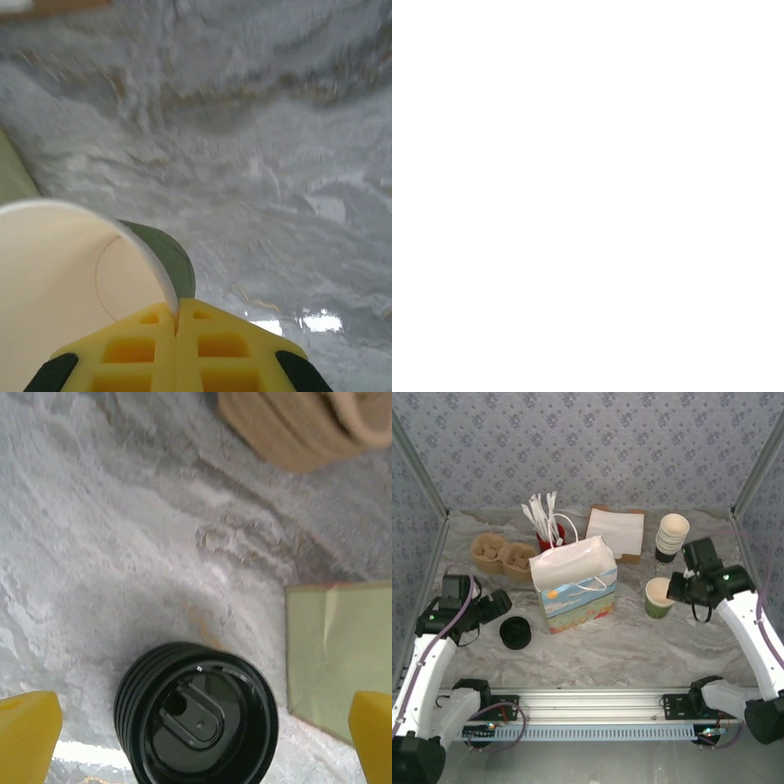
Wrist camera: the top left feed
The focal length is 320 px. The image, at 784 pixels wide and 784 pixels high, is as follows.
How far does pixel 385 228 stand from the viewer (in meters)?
0.273

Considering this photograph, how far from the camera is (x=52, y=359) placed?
0.198 ft

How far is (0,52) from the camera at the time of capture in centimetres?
31.6

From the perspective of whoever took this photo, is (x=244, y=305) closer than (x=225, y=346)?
No

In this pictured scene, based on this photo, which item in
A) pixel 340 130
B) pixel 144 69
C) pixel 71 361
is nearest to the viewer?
pixel 71 361

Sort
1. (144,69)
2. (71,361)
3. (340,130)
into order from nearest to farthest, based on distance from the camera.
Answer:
1. (71,361)
2. (340,130)
3. (144,69)

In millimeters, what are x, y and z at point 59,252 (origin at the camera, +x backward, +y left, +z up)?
(-138, 61, -25)

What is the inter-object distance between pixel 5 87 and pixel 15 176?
10.4cm

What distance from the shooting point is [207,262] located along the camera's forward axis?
0.293 m

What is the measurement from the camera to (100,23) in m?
0.301

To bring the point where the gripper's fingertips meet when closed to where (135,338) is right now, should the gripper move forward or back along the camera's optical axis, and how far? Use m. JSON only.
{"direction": "back", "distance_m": 0.023}

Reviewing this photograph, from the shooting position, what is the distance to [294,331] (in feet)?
0.934

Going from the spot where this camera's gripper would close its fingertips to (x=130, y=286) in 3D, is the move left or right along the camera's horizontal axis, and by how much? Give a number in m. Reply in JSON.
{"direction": "left", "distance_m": 0.030}

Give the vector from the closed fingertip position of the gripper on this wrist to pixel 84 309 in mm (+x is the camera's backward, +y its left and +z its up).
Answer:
(-66, 51, -22)

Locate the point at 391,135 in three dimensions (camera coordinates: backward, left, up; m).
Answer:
(-0.271, -0.159, 0.050)

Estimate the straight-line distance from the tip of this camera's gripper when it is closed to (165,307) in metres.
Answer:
0.010

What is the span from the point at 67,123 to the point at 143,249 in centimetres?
26.5

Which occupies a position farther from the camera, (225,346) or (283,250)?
(283,250)

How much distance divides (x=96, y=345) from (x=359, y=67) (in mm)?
294

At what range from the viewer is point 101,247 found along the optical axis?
166mm

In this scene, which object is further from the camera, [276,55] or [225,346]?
[276,55]

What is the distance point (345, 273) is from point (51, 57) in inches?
13.43

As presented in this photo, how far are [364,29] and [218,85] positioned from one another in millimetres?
126

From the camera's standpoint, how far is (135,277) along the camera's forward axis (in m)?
0.170

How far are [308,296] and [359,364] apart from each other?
0.227 feet

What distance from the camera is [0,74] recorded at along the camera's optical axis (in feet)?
1.038

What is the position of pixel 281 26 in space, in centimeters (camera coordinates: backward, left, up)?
(-28.0, -7.3, 14.7)
